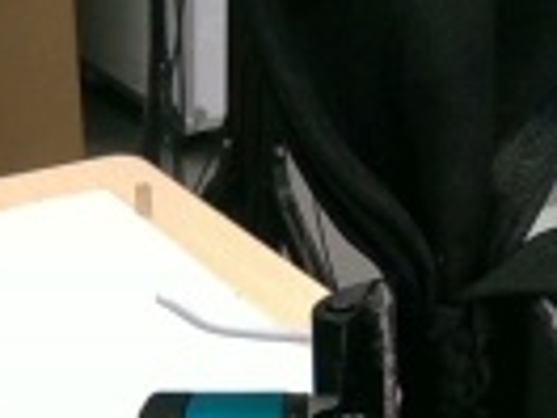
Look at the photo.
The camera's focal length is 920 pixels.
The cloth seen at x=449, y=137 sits 9.5 cm from the camera.
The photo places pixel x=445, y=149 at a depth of 9.5 cm.
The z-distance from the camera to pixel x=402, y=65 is 9.6 cm.
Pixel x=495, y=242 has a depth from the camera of 9.9 cm.
